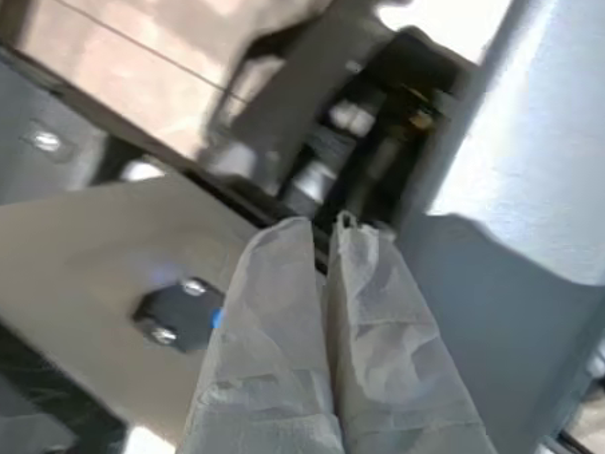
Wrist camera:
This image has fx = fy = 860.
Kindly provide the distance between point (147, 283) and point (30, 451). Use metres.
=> 0.107 metres
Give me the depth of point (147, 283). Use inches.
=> 13.6 inches
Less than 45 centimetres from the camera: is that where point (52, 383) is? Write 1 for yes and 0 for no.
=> 1
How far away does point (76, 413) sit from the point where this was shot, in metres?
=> 0.253 metres
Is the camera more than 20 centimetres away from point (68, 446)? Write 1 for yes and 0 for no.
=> 1
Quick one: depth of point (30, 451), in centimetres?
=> 24.9 centimetres
